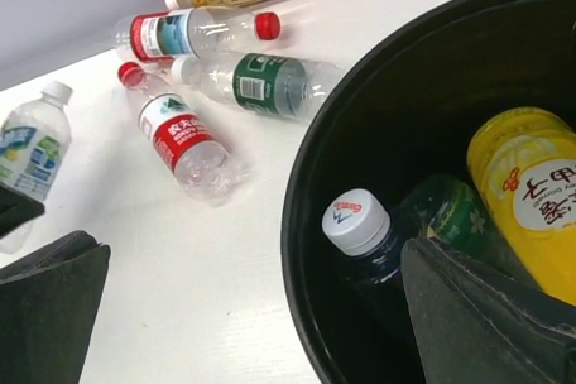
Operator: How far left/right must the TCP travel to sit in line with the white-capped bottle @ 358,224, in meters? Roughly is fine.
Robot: 0.05 right
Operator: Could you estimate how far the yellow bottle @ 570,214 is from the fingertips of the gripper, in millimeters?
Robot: 171
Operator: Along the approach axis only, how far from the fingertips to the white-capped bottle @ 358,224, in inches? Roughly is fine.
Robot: 3
